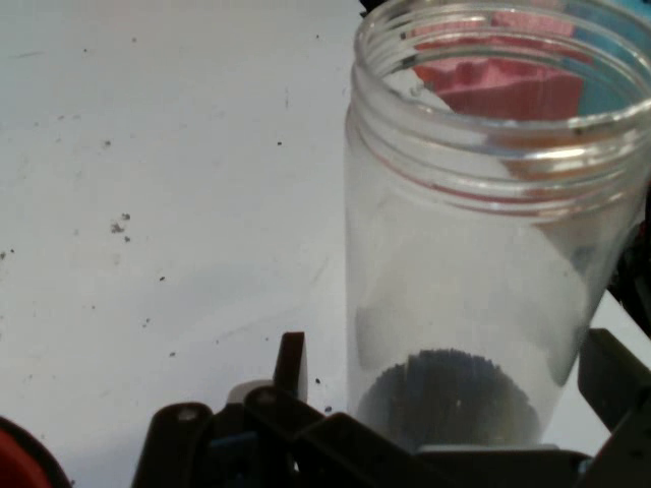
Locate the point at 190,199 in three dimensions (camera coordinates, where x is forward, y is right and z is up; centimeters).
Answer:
(37.7, -8.2, 2.7)

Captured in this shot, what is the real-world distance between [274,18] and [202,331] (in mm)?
359

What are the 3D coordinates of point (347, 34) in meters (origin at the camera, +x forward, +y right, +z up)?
(0.532, 0.019, 0.181)

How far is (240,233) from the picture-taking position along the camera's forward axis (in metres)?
0.35

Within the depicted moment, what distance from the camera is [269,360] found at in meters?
0.29

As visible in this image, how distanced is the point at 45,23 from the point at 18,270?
0.34 m

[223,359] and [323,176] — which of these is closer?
[223,359]

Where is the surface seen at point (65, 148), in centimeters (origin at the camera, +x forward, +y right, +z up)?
(42.3, -17.7, 6.5)

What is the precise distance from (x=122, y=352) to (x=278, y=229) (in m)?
0.11

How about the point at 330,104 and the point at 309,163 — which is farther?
the point at 330,104

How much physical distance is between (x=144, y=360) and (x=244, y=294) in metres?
0.06

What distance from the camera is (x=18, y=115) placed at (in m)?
0.46

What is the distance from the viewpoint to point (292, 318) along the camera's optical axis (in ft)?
1.00

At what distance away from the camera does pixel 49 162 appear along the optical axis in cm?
41.2

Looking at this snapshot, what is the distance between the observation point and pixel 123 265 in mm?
338

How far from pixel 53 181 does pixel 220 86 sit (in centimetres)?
14.7

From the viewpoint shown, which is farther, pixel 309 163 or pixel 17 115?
pixel 17 115

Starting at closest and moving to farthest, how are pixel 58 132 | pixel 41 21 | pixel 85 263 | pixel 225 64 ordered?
pixel 85 263, pixel 58 132, pixel 225 64, pixel 41 21

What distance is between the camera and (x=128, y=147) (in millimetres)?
421

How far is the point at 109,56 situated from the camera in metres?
0.52

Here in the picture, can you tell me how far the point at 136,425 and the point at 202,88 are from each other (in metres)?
0.29

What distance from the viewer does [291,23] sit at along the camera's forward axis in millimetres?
551

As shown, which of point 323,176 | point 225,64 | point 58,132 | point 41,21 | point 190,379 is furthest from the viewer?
point 41,21
